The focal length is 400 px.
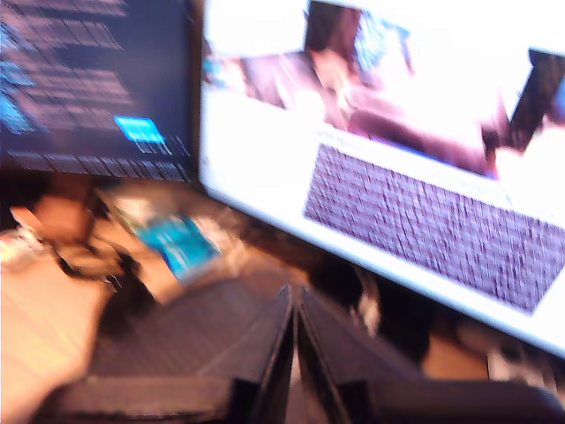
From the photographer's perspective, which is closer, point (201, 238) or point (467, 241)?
point (467, 241)

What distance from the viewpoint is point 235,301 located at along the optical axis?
0.338 m

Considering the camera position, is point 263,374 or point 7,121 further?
point 7,121

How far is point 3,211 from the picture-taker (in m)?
0.600

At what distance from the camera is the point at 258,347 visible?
8.9cm

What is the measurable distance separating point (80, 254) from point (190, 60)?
0.321 meters

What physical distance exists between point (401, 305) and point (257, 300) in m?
0.282

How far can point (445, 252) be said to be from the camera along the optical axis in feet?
1.352

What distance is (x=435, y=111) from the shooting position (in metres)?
0.359

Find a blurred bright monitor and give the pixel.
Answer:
(397, 177)

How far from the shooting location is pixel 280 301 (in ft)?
0.377

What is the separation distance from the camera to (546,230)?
35.4cm

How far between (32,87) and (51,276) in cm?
24.5

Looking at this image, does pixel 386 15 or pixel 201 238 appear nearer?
pixel 386 15

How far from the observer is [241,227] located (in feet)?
2.146

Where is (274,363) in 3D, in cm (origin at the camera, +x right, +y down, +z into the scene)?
(-0.3, 3.3, 8.7)

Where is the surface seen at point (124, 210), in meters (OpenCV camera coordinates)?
(-0.241, -0.005, 0.591)

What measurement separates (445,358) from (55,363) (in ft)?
1.500
